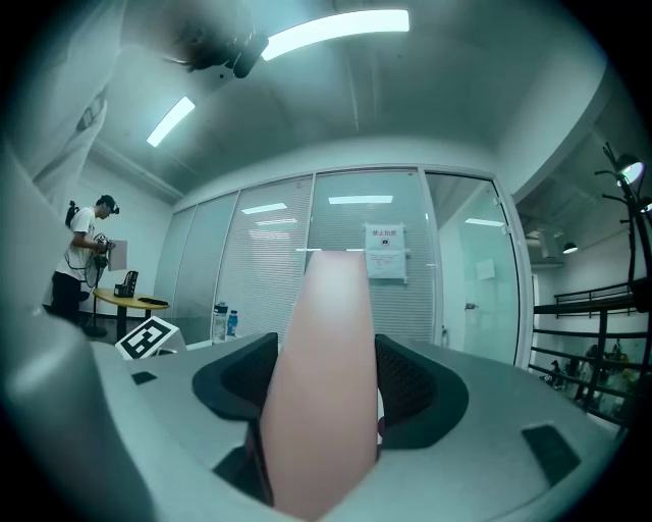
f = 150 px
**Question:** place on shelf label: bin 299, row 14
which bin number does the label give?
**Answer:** bin 299

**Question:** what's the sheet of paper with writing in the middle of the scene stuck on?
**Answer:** it's stuck on the glass wall.

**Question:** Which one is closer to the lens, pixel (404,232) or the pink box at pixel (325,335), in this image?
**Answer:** the pink box at pixel (325,335)

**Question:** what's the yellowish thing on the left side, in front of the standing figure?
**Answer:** a small round table

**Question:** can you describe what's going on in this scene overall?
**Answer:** it's an indoor room with glass partition walls and bright ceiling lights, seen through a fisheye lens. a tall pinkish object stands between two dark gripper fingers in the foreground. someone in a white top is standing off to the left, and there are dark shelves on the right.

